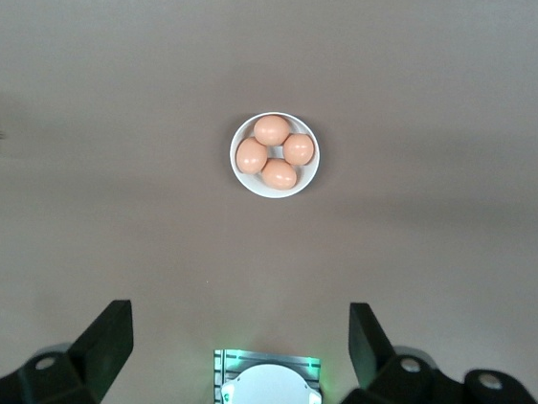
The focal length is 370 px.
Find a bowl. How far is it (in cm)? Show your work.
Location: (252, 181)
Edges: (230, 155), (319, 155)
Apparent size = 319 - 230 = 89 px
Physical size ~ 12.1 cm
Depth = focal length * physical size / apparent size = 370 * 12.1 / 89 = 50.3 cm
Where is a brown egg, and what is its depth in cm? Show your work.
Location: (252, 154)
Edges: (251, 138), (251, 173)
Apparent size = 173 - 138 = 35 px
Physical size ~ 4.8 cm
Depth = focal length * physical size / apparent size = 370 * 4.8 / 35 = 50.7 cm
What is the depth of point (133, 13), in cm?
49.2
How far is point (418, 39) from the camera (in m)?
0.475
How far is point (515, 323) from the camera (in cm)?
61.0
